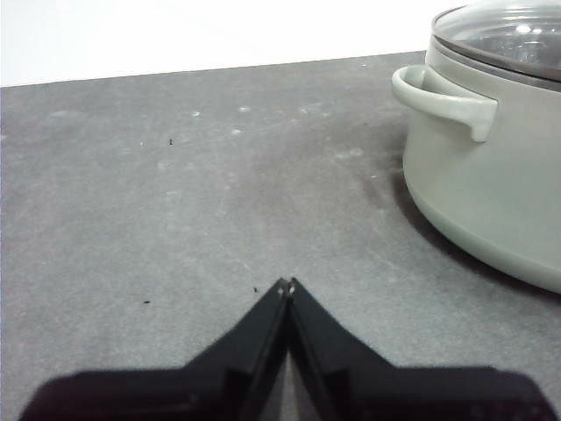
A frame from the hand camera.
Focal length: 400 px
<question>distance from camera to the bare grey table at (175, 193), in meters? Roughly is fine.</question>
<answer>0.38 meters</answer>
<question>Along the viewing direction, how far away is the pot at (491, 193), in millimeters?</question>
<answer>236 millimeters</answer>
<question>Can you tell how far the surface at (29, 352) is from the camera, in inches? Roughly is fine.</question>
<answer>9 inches</answer>
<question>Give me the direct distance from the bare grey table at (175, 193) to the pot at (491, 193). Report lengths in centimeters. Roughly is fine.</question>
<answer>27 centimeters</answer>
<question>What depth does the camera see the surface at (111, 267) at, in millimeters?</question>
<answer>299 millimeters</answer>
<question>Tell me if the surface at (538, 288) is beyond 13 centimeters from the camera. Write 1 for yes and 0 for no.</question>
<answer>1</answer>
